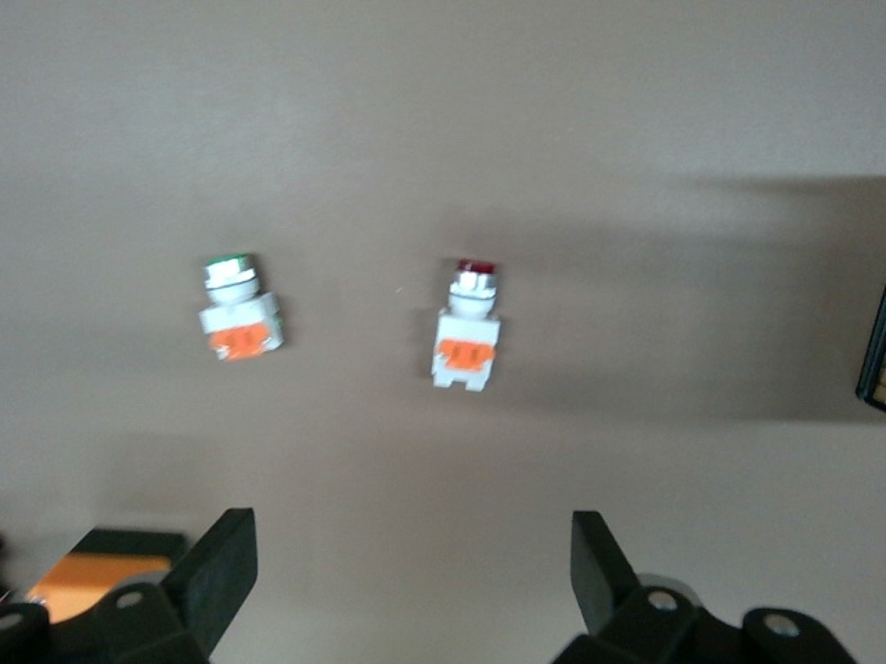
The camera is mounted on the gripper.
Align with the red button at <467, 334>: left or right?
Right.
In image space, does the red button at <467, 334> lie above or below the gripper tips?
Above.
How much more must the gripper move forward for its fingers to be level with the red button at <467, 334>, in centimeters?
17.7 cm.
